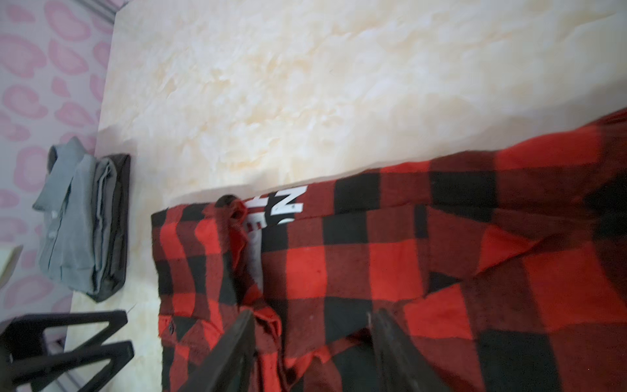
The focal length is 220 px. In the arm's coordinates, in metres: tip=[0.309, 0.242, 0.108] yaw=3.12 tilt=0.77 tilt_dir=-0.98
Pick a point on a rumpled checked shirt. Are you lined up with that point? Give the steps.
Rumpled checked shirt: at (373, 254)
Going straight down, the gripper lands at: (361, 282)
Gap right in the picture ≈ 0.010 m
Gap up in the picture ≈ 0.019 m
Picture right, in the arm's axes = (cos(yaw), sin(yaw)) = (cos(3.12), sin(3.12)) = (-1.000, 0.022)
Picture up, in the arm's axes = (-sin(yaw), cos(yaw)) = (-0.022, -1.000)
Move = gap right × picture right + gap up × picture up = 0.010 × (-1.000, 0.022) + 0.019 × (-0.022, -1.000) = (-0.010, -0.019) m
Target = tip + move = (0.309, 0.242) + (-0.010, -0.019) = (0.299, 0.223) m
Distance to move = √((-0.010)² + (-0.019)²) = 0.021 m
Lined up (within 0.02 m)? 0.021 ≥ 0.02, so no
